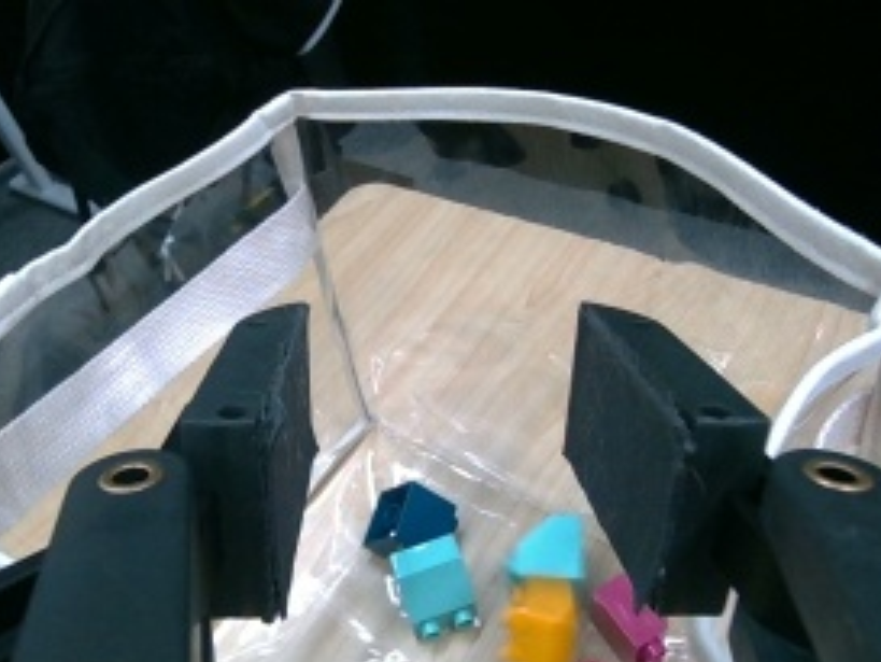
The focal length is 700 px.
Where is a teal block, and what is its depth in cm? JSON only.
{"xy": [430, 566], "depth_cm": 31.6}
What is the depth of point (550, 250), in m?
0.492
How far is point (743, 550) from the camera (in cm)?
7.9
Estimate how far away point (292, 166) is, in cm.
26.5
